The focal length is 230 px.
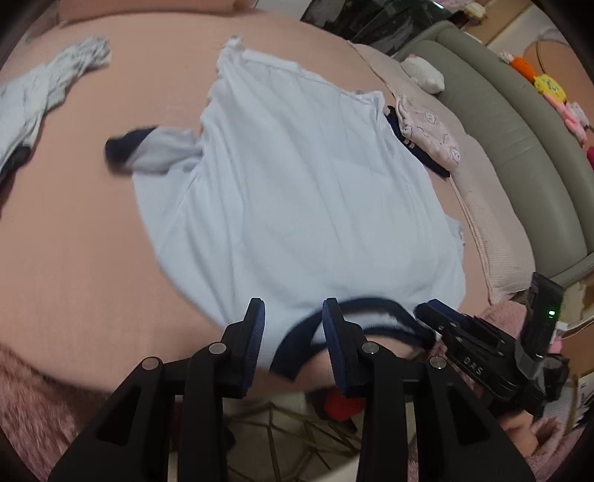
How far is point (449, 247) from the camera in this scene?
264 millimetres

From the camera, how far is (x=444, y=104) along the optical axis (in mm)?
743

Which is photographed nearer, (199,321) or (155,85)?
(199,321)

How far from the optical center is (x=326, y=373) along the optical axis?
0.152 m

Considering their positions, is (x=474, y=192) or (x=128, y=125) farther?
(x=474, y=192)

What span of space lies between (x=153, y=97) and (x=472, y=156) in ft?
2.734

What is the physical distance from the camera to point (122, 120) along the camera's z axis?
15.6 cm

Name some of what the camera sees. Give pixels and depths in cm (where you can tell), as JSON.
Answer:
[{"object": "pink bed", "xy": [74, 241]}, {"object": "navy collar", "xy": [371, 304], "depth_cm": 18.6}, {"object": "white T-shirt", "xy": [297, 178], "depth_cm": 19.8}, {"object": "grey-green headboard", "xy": [501, 111]}]

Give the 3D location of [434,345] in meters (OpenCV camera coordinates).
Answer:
(0.152, 0.106, 0.190)

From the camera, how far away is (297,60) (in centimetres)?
37.9

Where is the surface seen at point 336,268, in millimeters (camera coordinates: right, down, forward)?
(36, 18, 182)

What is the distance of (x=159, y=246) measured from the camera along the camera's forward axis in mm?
136

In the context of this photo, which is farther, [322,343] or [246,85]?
[246,85]

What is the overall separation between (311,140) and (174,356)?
0.824 feet

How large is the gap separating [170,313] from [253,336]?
0.071 meters

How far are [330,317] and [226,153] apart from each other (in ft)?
0.512

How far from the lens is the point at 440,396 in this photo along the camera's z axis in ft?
0.154

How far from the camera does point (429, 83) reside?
70.6 cm
